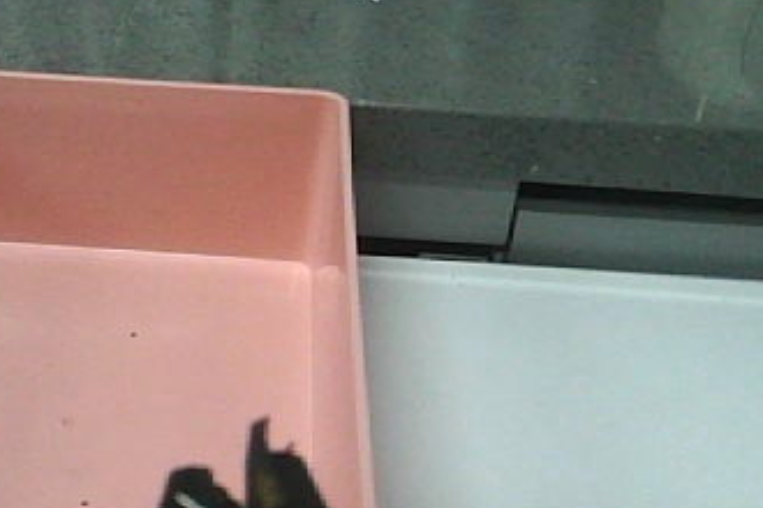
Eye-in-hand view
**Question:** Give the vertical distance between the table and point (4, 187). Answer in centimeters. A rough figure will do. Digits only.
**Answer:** 4

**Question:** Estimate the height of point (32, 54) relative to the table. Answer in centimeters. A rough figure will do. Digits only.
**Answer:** 9

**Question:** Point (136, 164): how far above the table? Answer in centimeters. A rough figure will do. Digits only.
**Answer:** 6

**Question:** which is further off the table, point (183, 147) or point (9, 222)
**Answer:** point (183, 147)

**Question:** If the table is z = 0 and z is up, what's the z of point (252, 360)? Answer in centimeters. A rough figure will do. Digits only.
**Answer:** 0

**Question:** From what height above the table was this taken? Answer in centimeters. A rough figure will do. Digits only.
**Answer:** 34

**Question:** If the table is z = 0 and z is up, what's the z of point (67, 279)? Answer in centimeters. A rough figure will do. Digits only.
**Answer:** 0

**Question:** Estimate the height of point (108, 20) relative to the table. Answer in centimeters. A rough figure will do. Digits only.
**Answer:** 9

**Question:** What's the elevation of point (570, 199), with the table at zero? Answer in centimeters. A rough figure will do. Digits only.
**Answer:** 4

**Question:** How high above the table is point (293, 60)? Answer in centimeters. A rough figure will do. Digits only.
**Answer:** 9

